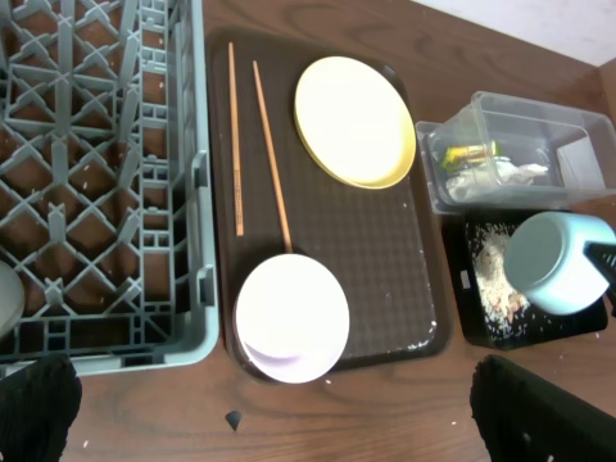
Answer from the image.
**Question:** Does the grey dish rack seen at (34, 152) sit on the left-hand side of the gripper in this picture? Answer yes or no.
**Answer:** Yes.

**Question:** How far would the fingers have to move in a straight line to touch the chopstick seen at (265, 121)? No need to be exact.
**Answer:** Roughly 43 centimeters.

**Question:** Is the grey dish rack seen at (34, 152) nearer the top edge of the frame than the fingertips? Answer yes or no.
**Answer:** Yes.

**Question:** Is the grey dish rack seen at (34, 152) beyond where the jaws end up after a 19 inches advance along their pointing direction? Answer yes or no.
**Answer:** No.

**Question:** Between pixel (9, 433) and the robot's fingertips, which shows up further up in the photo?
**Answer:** The robot's fingertips.

